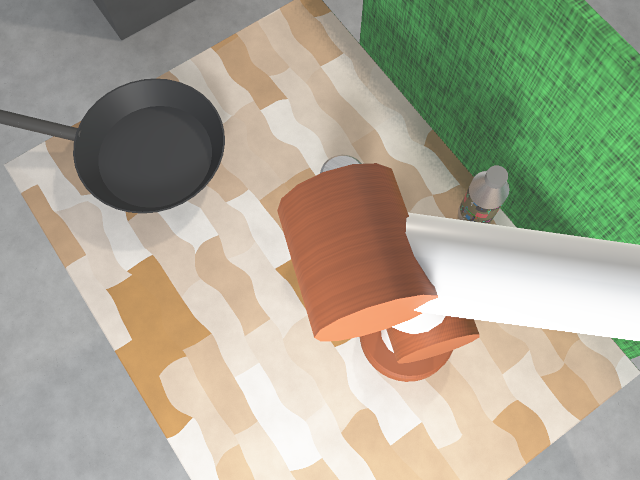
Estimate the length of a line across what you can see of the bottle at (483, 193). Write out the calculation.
Actual size ≈ 5.3 cm
Endpoints: (469, 187), (502, 203)
Size in the image = √((502 − 469)² + (203 − 187)²) = 37 px
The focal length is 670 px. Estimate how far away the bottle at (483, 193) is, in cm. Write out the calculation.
Distance = focal length × actual size / size in the image = 670 × 5.3 / 37 = 96.0 cm
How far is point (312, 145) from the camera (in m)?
1.106
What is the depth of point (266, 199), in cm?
107.3
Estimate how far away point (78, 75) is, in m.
2.102
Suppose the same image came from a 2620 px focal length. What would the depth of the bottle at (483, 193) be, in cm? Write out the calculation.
Distance = focal length × actual size / size in the image = 2620 × 5.3 / 37 = 375.3 cm
